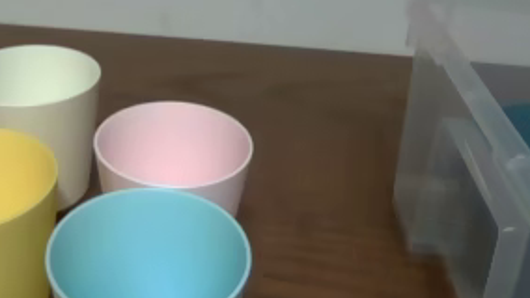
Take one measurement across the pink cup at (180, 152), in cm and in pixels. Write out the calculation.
Actual size ≈ 8.5 cm
Edges: (96, 138), (247, 164)
Size in pixels = sqrt((247 - 96)^2 + (164 - 138)^2) = 153 px
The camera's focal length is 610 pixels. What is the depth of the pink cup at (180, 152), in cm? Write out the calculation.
Depth = focal length * actual size / size in pixels = 610 * 8.5 / 153 = 33.9 cm
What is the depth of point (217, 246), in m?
0.264
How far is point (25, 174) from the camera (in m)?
0.310
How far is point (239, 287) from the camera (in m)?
0.224
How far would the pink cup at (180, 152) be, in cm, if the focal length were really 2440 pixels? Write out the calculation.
Depth = focal length * actual size / size in pixels = 2440 * 8.5 / 153 = 135.6 cm
